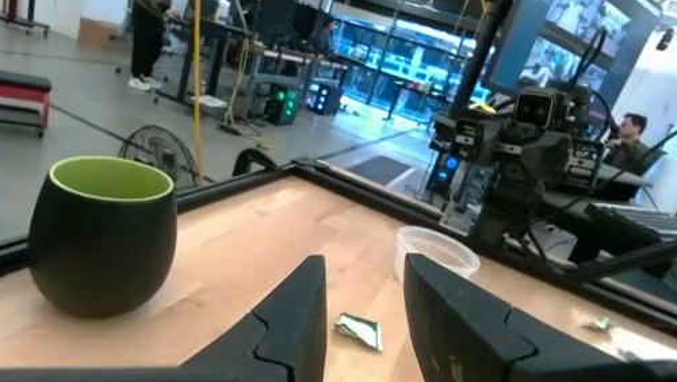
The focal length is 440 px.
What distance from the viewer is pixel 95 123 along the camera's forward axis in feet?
11.500

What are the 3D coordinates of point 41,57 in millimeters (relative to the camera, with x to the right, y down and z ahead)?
(-3428, -1538, 4877)

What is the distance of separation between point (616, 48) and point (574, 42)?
266mm

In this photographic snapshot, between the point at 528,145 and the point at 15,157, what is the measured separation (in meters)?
2.943

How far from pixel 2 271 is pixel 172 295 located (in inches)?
5.22

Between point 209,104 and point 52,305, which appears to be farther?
point 209,104

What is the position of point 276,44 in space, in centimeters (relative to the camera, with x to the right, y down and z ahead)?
(-70.5, -167.1, 495.8)

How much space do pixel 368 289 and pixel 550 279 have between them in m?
0.369

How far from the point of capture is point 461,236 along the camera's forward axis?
757 millimetres

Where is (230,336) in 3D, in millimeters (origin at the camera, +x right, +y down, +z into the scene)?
(-16, 22, 65)

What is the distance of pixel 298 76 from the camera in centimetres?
534.4

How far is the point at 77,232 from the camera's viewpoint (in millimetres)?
284

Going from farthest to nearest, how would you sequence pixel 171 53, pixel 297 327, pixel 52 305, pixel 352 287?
pixel 171 53
pixel 352 287
pixel 52 305
pixel 297 327

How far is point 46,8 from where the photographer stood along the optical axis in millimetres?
5806

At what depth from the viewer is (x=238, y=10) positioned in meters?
4.352

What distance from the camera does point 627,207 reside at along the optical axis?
1066 millimetres

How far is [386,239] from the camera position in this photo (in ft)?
2.214

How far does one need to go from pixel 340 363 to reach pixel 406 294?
0.294 metres

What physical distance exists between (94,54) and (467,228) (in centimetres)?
645.2

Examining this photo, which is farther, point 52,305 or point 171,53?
point 171,53

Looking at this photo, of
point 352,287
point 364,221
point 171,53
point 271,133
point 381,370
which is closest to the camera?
point 381,370

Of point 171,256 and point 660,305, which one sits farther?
point 660,305

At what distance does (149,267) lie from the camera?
32.1 centimetres
